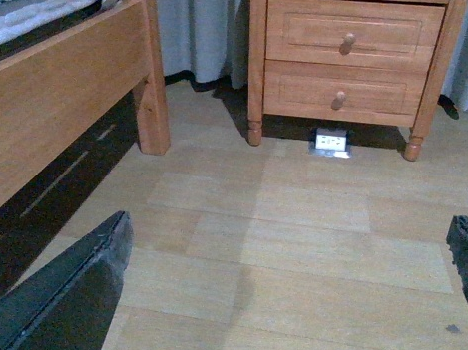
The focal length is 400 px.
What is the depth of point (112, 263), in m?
0.09
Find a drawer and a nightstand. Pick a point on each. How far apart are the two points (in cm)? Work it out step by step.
Drawer: pixel (311, 30), depth ≈ 89.9 cm
Nightstand: pixel (356, 24), depth ≈ 87.5 cm
Difference in the image plane ≈ 9.6 cm
Depth difference = 89.9 - 87.5 = 2.4 cm
Distance = √(difference in the image plane² + depth difference²) = √(9.6² + 2.4²) = 9.9 cm
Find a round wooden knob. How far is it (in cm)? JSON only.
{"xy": [340, 97], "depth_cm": 96.3}
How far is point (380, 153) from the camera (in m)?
1.08
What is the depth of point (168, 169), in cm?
101.0
